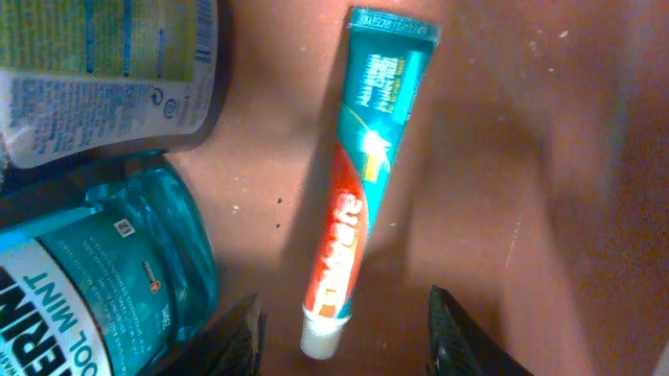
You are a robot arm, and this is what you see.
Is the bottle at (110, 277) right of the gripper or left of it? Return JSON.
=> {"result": "left"}
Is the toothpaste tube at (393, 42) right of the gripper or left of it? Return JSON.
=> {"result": "right"}
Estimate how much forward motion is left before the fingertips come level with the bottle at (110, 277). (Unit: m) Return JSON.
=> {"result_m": 0.016}
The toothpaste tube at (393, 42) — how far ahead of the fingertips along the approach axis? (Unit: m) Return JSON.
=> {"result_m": 0.056}
